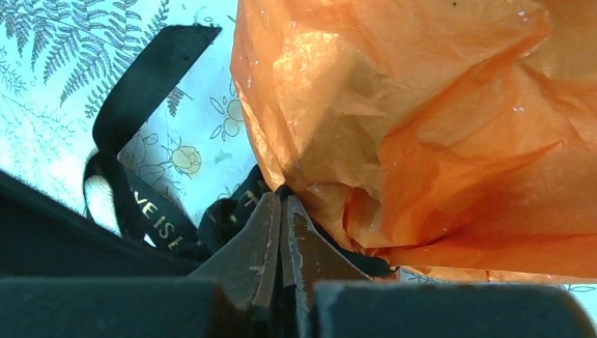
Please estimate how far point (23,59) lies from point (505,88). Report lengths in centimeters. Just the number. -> 28.0
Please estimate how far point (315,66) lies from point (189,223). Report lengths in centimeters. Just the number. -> 15.4
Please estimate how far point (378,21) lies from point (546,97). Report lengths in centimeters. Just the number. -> 5.7
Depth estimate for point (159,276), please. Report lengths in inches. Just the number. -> 5.8
